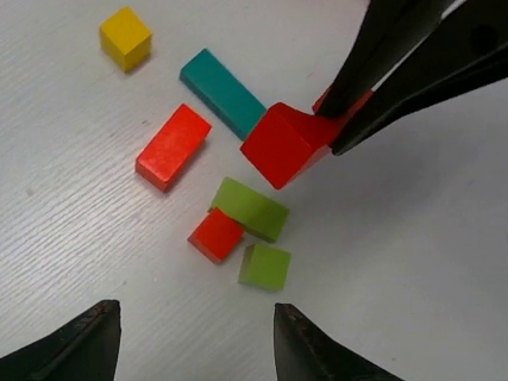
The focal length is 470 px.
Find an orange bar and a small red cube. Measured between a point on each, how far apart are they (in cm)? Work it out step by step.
Orange bar: pixel (173, 147), depth ≈ 29.6 cm
Small red cube: pixel (217, 235), depth ≈ 29.6 cm
Offset in the image plane ≈ 6.3 cm
Depth offset = 29.6 - 29.6 = 0.0 cm
Distance = √(offset in the image plane² + depth offset²) = √(6.3² + 0.0²) = 6.3 cm
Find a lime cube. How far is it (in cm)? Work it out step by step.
Pixel: (264, 266)
Edge pixels: (259, 289), (269, 247)
Apparent size = √((269 - 259)² + (289 - 247)²) = 43 px
True size ≈ 2.7 cm
Distance from the camera = focal length × true size / apparent size = 470 × 2.7 / 43 = 29.5 cm
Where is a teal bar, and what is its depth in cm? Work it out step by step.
Pixel: (223, 92)
Edge pixels: (209, 107), (237, 79)
Apparent size = √((237 - 209)² + (107 - 79)²) = 40 px
True size ≈ 2.8 cm
Distance from the camera = focal length × true size / apparent size = 470 × 2.8 / 40 = 32.9 cm
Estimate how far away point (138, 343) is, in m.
0.304
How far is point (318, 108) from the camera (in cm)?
19.0
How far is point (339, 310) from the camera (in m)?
0.331
